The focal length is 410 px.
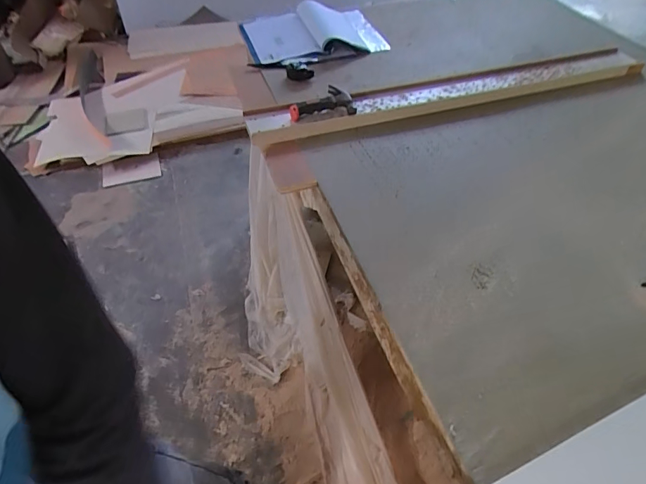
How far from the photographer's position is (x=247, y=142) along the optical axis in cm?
200.8

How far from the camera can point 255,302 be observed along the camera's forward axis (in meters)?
1.565

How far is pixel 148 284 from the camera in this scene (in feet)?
5.351

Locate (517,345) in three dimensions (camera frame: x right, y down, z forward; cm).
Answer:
(27.6, 14.6, 57.6)

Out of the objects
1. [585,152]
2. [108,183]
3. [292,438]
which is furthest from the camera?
[108,183]

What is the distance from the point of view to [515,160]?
2.864 ft

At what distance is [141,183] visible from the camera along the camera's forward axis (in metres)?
2.001

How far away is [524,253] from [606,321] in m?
0.154

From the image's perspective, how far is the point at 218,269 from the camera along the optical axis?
1.698 m

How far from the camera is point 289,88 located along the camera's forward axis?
1.090 m

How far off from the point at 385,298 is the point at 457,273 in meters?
0.136

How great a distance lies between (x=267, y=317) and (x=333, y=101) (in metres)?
0.841

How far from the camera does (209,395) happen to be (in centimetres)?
134.2

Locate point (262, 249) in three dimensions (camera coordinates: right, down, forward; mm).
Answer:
(-244, 30, 1625)

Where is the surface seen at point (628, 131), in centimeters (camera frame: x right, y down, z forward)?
(71.0, -25.6, 94.4)

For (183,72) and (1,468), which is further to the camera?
(183,72)

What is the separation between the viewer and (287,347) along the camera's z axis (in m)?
1.412

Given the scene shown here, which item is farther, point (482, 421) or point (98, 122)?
point (98, 122)

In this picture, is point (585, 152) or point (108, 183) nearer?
point (585, 152)

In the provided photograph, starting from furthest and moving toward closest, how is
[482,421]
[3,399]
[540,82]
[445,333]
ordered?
[540,82], [445,333], [482,421], [3,399]

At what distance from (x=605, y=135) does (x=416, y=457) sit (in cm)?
89.3

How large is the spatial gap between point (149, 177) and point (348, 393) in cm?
148.5

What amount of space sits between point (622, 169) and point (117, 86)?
8.558ft
